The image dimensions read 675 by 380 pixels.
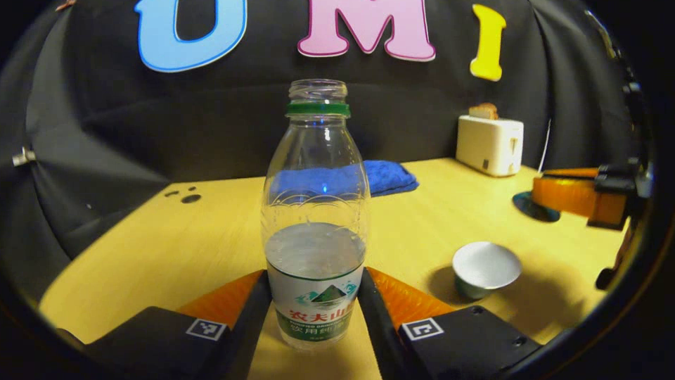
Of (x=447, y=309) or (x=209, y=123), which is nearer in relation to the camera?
(x=447, y=309)

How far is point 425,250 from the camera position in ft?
1.009

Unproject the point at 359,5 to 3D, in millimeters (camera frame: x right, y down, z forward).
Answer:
(68, -470, 345)

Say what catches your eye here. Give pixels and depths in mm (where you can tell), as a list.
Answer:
- tabletop (183,249): 306 mm
- uncapped water bottle (316,221)
- open teacup (484,269)

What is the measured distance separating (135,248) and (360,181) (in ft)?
1.464

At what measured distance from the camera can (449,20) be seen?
15.55 inches

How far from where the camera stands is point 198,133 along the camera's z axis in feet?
1.507

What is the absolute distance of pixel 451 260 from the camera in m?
0.280

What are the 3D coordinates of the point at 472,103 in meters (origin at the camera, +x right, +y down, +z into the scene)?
(0.446, -0.295, 0.580)

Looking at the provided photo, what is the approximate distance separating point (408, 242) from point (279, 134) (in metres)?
0.397

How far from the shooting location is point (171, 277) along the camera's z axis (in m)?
0.243

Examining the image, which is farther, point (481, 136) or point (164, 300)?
point (481, 136)

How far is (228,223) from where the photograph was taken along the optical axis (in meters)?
0.390

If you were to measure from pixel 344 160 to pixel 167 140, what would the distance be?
0.572 metres

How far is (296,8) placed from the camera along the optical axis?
1.070 feet

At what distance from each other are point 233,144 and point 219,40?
29.3 centimetres

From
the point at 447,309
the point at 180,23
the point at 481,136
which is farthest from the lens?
the point at 481,136

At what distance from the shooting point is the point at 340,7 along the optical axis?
0.342 meters
